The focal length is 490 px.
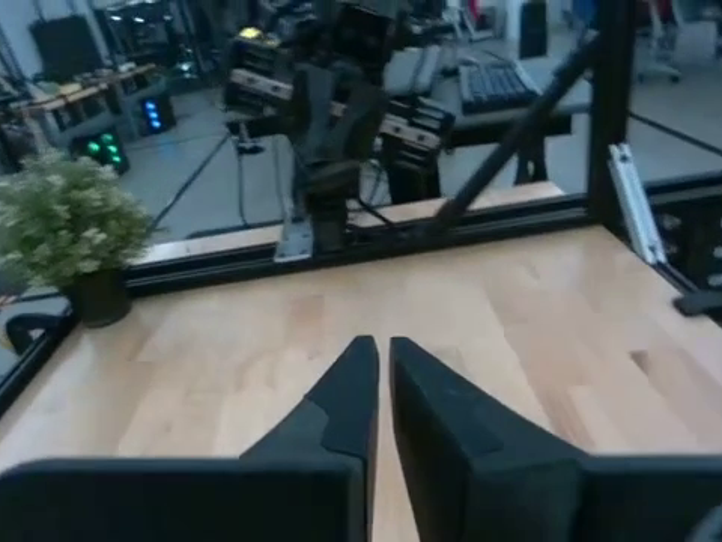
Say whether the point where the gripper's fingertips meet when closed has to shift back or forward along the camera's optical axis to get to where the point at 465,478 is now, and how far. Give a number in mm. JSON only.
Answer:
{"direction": "back", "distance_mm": 50}

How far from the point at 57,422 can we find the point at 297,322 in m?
0.270

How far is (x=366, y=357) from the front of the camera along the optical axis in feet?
0.308

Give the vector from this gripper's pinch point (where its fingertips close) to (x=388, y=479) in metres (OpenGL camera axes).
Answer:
(0.016, -0.138, -0.259)

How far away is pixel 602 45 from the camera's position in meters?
0.561

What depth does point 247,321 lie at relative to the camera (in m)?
0.592

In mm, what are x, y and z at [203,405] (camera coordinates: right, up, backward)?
(-155, -133, -471)

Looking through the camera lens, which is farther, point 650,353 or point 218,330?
point 218,330

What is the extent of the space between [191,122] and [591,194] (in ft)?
16.026

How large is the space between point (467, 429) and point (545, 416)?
37.2 centimetres

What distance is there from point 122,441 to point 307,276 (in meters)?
0.311

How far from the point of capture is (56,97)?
13.413 ft

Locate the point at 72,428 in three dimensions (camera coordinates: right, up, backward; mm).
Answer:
(-288, -157, -469)

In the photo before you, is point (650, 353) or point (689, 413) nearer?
point (689, 413)

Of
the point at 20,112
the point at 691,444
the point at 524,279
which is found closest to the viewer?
the point at 691,444

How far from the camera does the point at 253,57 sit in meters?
0.373

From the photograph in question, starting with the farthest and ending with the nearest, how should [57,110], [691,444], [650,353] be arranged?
1. [57,110]
2. [650,353]
3. [691,444]

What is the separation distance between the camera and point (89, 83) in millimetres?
4317

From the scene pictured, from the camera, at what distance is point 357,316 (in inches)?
22.23

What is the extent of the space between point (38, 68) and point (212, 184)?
1983 mm

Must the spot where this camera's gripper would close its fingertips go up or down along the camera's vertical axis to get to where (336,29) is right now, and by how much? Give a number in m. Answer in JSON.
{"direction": "up", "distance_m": 0.203}

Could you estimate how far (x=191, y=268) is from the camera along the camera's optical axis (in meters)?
0.708

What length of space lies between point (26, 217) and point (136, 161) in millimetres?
4699

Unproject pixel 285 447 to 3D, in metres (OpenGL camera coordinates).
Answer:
(-0.010, -0.022, -0.060)

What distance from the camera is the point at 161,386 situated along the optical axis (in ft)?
1.665

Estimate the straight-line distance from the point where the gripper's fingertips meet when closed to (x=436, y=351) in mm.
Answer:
391
